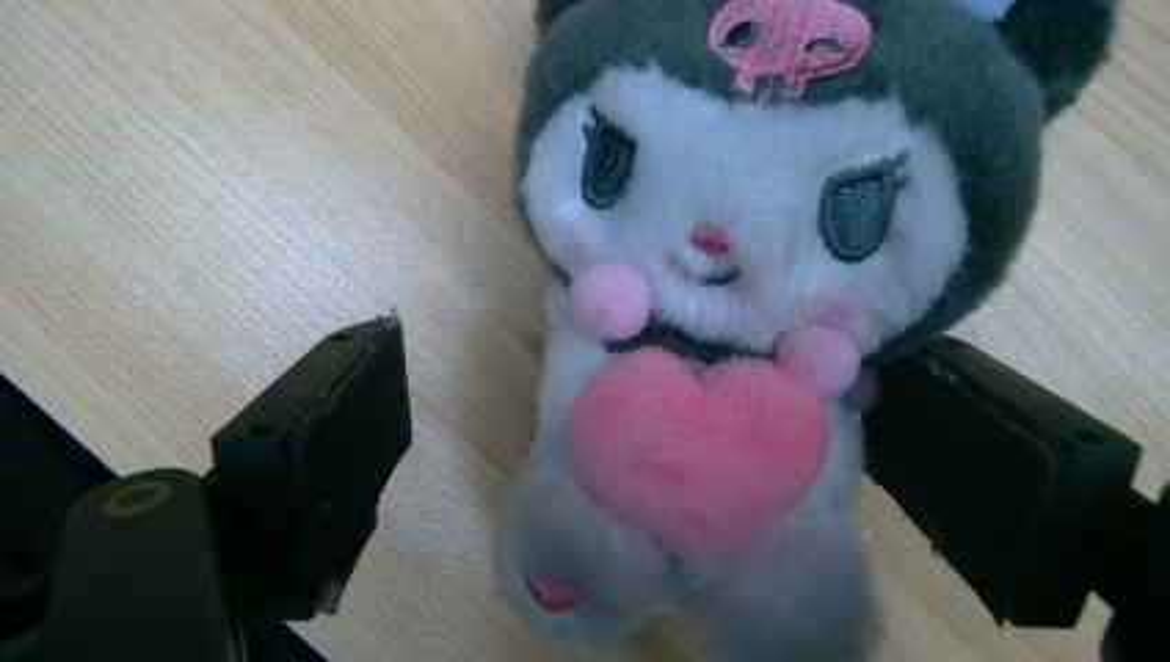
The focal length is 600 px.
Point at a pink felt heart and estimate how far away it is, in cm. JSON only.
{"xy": [699, 445], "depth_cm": 6.6}
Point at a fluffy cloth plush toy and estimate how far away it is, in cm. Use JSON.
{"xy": [782, 144], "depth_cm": 7.0}
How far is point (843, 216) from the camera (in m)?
0.064
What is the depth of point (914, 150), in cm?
6.6
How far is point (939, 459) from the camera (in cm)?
7.7
